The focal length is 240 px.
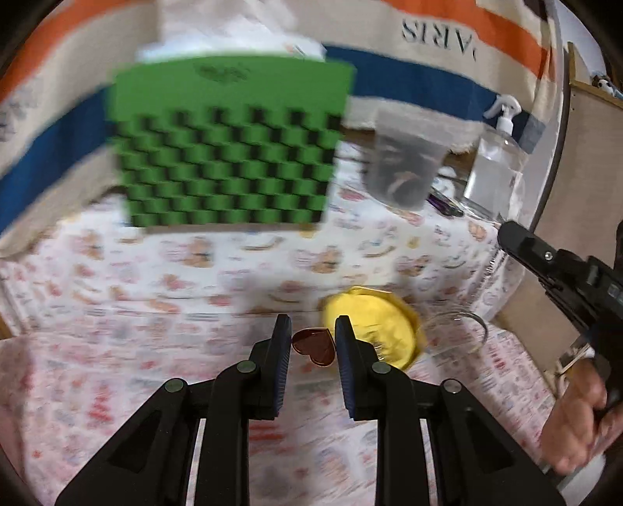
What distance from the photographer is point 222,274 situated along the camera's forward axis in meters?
0.234

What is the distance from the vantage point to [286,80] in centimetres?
12.1

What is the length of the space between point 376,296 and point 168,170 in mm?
260

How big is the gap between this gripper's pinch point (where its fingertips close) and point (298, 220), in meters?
0.093

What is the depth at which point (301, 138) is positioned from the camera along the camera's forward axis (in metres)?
0.150

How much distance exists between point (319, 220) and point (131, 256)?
0.637ft

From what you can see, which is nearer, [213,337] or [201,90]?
[201,90]

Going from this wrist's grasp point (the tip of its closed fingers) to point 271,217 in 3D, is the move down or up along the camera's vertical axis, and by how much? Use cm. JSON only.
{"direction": "up", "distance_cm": 6.9}

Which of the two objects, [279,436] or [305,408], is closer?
[279,436]

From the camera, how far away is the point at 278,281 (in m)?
0.257

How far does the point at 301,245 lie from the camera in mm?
234

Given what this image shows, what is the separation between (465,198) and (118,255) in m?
0.480

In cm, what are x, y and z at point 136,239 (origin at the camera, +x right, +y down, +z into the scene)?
(-16.9, -2.0, 18.7)

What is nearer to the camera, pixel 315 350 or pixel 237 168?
pixel 315 350

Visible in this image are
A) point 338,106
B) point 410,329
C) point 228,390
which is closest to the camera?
point 228,390

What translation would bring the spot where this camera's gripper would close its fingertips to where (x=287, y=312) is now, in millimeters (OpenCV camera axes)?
(-28, 31, 164)

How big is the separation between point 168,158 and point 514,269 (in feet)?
1.765

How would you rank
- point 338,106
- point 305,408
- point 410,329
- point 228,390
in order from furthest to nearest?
point 410,329 > point 305,408 > point 338,106 > point 228,390

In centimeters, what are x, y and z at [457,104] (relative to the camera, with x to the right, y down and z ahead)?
(19.6, -20.6, 22.2)

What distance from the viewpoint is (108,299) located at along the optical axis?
0.724 ft

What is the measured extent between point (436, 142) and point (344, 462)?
323mm

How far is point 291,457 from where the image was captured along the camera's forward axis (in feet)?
0.510

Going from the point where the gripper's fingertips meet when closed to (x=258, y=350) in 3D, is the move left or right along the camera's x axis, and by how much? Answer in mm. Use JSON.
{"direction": "left", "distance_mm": 21}

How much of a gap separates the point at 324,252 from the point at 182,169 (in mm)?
157

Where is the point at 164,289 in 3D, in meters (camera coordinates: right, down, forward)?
(-0.161, 0.033, 0.229)

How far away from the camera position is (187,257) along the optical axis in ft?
0.698

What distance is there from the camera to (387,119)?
0.697 ft
